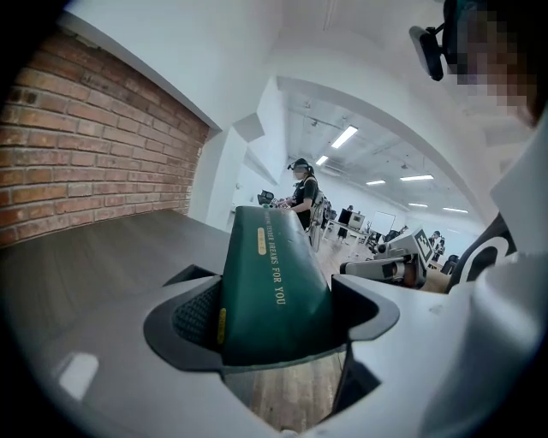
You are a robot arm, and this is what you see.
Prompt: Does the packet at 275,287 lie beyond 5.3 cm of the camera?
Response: Yes

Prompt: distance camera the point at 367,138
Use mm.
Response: Roughly 2419 mm.

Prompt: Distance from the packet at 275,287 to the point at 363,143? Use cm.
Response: About 398.5 cm apart.

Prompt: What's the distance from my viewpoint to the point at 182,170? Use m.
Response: 0.752 m from the camera.

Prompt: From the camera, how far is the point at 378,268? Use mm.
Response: It's roughly 147 mm from the lens.

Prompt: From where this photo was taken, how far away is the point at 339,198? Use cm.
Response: Roughly 439.4 cm.

